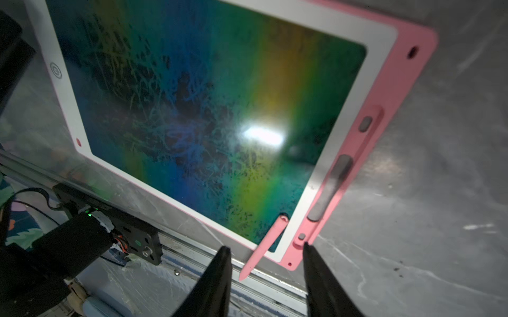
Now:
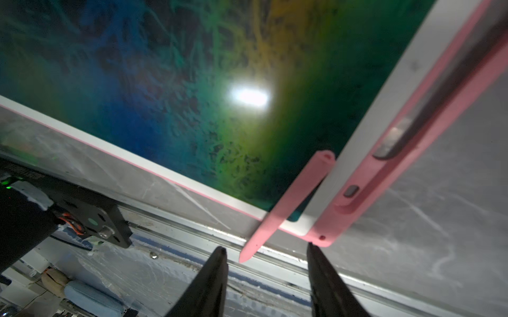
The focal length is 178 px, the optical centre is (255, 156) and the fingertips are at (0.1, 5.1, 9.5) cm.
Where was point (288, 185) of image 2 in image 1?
[267, 230]
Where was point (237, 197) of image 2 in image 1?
[239, 234]
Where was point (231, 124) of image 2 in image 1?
[238, 196]
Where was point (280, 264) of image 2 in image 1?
[267, 284]
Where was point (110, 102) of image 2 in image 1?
[176, 178]
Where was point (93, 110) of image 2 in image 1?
[164, 179]
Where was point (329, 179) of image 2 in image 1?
[288, 229]
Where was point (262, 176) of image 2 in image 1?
[254, 224]
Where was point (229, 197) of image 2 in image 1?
[235, 234]
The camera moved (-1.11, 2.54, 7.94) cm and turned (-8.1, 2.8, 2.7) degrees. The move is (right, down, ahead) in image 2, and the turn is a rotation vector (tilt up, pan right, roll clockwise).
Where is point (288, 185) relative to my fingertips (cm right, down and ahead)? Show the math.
Same point in image 1: (267, 230)
Lens distortion: small, but non-square pixels can throw off triangulation
Depth ≈ 8.9 cm
Right of the camera ≈ 1.6 cm
Down from the camera ≈ 1.3 cm
From the fingertips = (right, down, depth) − fingertips = (1.6, 1.3, 8.9) − (0.1, 5.1, 9.5) = (1.5, -3.8, -0.6) cm
Is that point where the fingertips would close? no
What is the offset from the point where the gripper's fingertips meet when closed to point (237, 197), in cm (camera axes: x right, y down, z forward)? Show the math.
Same point in image 1: (239, 234)
Lens distortion: small, but non-square pixels can throw off triangulation
Depth ≈ 10.7 cm
Right of the camera ≈ -1.1 cm
Down from the camera ≈ 2.3 cm
From the fingertips = (right, down, depth) − fingertips = (-1.1, 2.3, 10.7) − (0.1, 5.1, 9.5) = (-1.2, -2.8, 1.2) cm
Is that point where the fingertips would close? no
